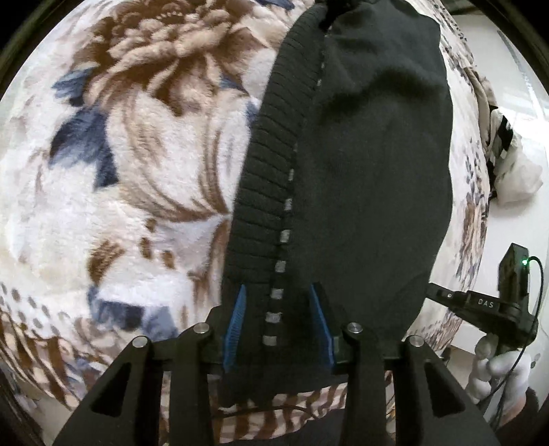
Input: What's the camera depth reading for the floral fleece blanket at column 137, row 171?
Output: 93mm
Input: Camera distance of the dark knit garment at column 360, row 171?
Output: 149mm
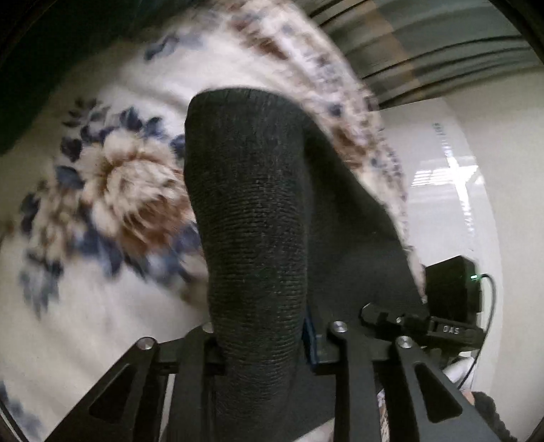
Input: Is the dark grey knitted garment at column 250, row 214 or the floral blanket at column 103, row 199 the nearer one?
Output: the dark grey knitted garment
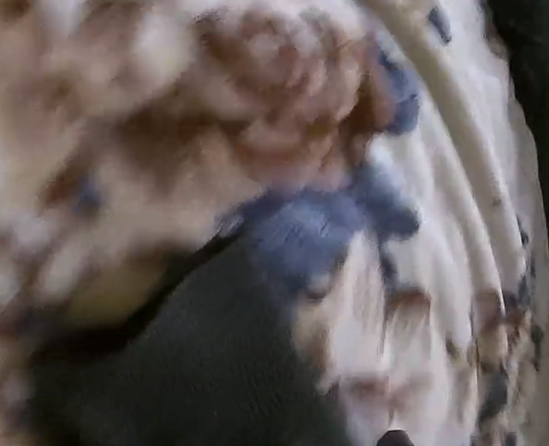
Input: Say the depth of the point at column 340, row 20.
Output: 159mm
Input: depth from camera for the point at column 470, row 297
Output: 212mm
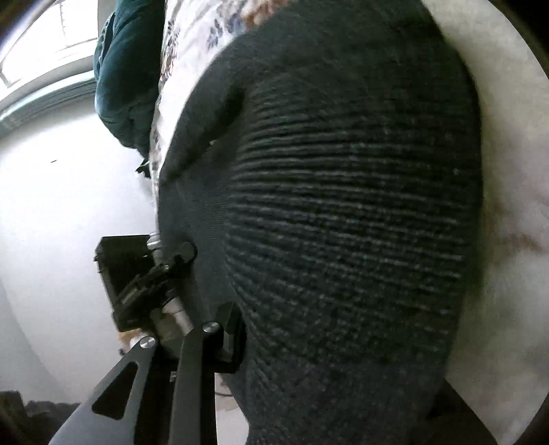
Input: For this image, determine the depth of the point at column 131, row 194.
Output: 1853mm
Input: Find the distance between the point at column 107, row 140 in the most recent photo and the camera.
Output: 1560mm
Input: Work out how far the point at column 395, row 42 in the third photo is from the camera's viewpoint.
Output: 194mm
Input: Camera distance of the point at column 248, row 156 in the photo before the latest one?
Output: 114mm
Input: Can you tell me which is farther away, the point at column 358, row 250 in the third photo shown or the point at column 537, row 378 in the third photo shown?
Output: the point at column 537, row 378 in the third photo shown
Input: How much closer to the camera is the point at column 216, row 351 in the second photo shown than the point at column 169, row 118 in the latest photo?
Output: 252mm
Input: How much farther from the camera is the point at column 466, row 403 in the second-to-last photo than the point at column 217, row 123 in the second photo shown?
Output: 131mm
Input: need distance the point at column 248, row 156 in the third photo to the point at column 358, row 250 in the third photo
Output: 56mm
